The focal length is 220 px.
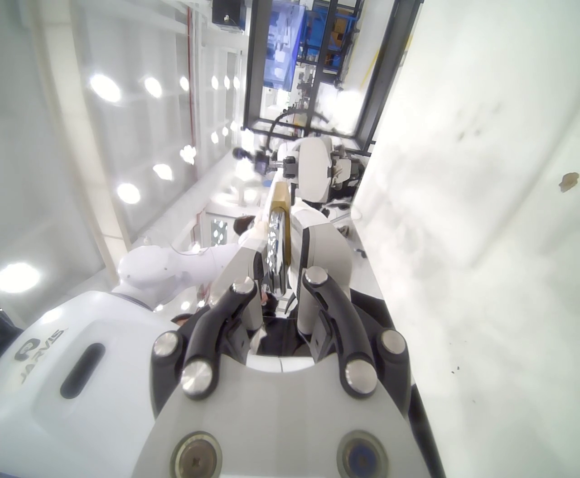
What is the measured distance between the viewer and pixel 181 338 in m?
0.071

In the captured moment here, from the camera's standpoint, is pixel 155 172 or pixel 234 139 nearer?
pixel 155 172

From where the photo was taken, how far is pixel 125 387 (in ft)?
0.850

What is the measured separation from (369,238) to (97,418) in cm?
50.3

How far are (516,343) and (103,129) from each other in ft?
15.115

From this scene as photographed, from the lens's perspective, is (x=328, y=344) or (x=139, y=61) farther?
(x=139, y=61)

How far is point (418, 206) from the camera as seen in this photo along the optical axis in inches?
12.07

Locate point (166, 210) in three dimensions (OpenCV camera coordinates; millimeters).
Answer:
(-2722, -415, 4931)

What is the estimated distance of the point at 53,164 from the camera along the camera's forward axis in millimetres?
2990

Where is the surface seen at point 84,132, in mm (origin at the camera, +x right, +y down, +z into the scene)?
(-2922, -1398, 2996)

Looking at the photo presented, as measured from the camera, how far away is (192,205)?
5243 millimetres

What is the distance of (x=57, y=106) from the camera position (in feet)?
9.220

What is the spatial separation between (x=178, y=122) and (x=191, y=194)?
64.29 inches

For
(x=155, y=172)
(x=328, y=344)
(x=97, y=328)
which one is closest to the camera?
(x=328, y=344)

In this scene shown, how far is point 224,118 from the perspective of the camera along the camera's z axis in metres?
5.829

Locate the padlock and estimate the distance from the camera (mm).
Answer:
(280, 206), 114 mm

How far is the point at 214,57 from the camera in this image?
192.35 inches

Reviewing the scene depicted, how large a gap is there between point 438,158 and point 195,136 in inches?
228.39
